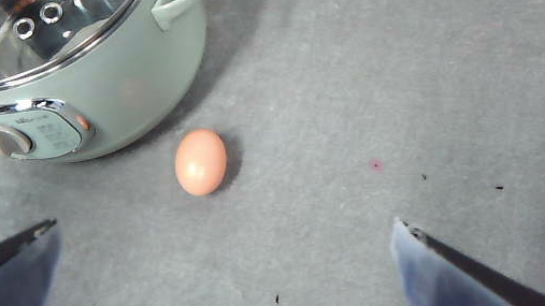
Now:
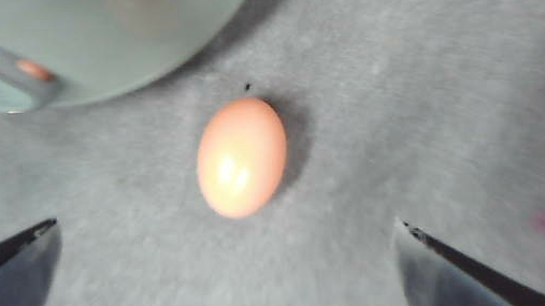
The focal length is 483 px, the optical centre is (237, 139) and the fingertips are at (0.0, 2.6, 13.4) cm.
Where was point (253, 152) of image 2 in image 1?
[207, 157]
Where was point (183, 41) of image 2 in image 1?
[158, 104]
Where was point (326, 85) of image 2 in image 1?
[245, 122]
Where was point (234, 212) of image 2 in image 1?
[199, 192]
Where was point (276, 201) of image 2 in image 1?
[226, 189]
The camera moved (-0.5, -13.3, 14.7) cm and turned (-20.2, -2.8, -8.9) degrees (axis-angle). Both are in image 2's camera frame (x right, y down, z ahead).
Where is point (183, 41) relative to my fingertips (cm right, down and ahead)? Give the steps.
In image 1: (158, 104)
Lens distortion: small
Corrected for the turn = (158, 104) rotated by (20.2, 2.8, 8.9) degrees = (197, -90)
Parallax in y = -90 - 41 = -131 px
Pixels from centre = -90 - 139 = -229 px
Depth = (focal length * move down - pixels from centre * move ahead) / parallax = (483 * (-13.3) - (-229) * 14.7) / (-131) = (-6423.9 - (-3366.3)) / (-131) = -3057.6 / (-131) = 23.3 cm
Right of the camera = (x - centre x) * depth / focal length = (183 - 237) * 23.3 / 483 = -2.6 cm
Down from the camera = (y - centre y) * depth / focal length = (41 - 139) * 23.3 / 483 = -4.7 cm
Offset = (right, down, depth) - fingertips = (-2.6, -4.7, 23.3) - (0.0, 2.6, 13.4) = (-2.6, -7.3, 9.9) cm
Between the fingers? no
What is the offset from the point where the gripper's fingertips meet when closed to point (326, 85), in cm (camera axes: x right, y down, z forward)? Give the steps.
In image 1: (245, 122)
Lens distortion: small
Corrected for the turn = (245, 122) rotated by (20.2, 2.8, 8.9) degrees = (287, -54)
Parallax in y = -54 - 85 = -139 px
Pixels from centre = -54 - 139 = -193 px
Depth = (focal length * move down - pixels from centre * move ahead) / parallax = (483 * (-13.3) - (-193) * 14.7) / (-139) = (-6423.9 - (-2837.1)) / (-139) = -3586.8 / (-139) = 25.8 cm
Right of the camera = (x - centre x) * depth / focal length = (326 - 237) * 25.8 / 483 = 4.8 cm
Down from the camera = (y - centre y) * depth / focal length = (85 - 139) * 25.8 / 483 = -2.9 cm
Offset = (right, down, depth) - fingertips = (4.8, -2.9, 25.8) - (0.0, 2.6, 13.4) = (4.8, -5.5, 12.4) cm
Between the fingers? no
